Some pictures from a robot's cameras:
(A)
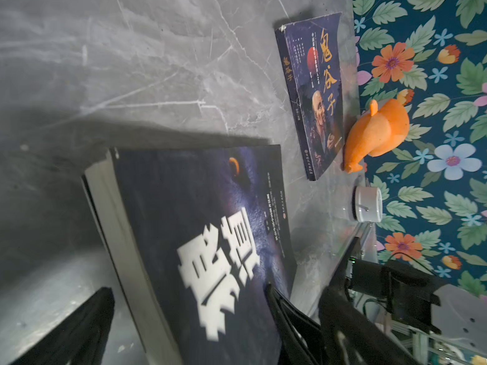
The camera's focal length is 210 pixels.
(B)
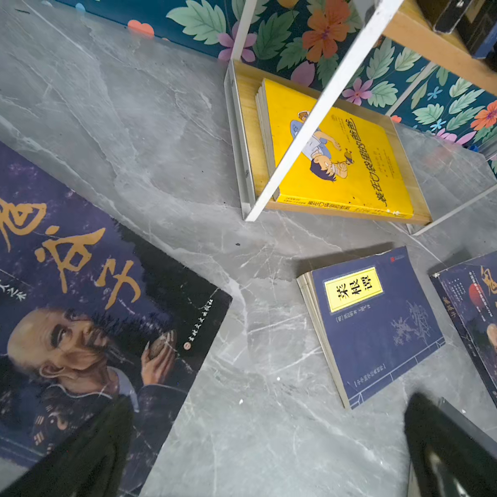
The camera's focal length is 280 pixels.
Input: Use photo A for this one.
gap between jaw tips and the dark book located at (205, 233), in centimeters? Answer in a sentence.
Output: I estimate 4.1 centimetres.
